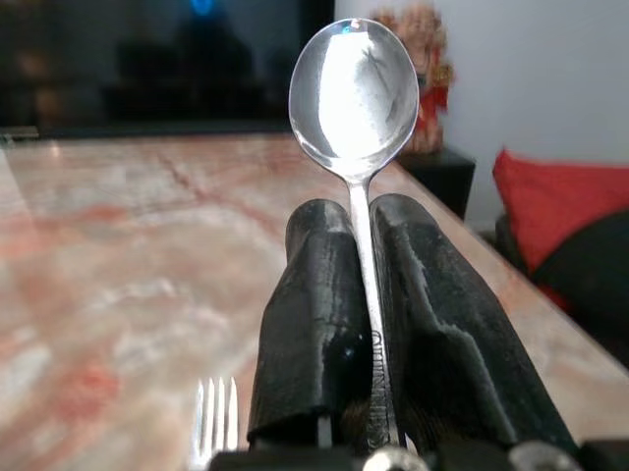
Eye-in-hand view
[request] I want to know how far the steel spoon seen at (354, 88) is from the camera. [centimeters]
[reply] 12.1 cm, roughly.
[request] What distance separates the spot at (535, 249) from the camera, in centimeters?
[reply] About 79.5 cm from the camera.
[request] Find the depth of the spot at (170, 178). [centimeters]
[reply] 59.2 cm, roughly.
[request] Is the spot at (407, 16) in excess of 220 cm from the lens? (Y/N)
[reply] N
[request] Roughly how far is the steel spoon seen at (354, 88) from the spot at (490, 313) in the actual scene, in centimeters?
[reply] About 8.2 cm, straight-line.
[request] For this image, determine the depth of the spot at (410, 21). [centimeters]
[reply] 122.6 cm from the camera.
